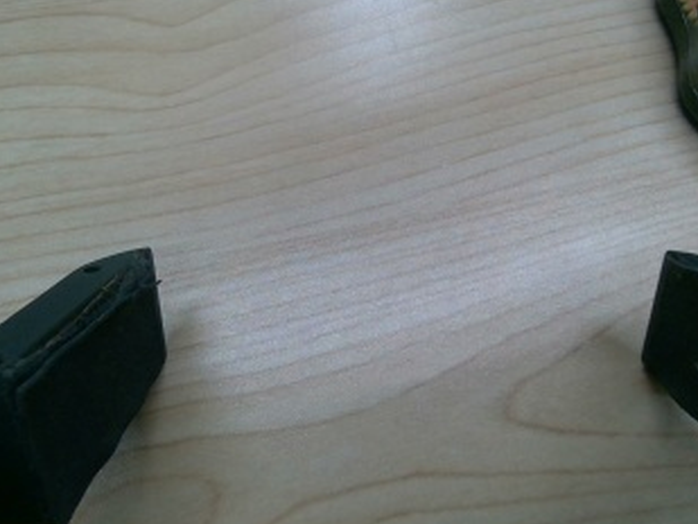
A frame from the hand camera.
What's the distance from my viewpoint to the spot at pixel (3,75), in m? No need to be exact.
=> 0.13 metres
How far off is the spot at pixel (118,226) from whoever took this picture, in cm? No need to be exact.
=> 11 centimetres
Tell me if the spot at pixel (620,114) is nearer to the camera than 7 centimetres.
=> no
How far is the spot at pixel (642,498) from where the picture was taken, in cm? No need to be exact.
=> 8 centimetres
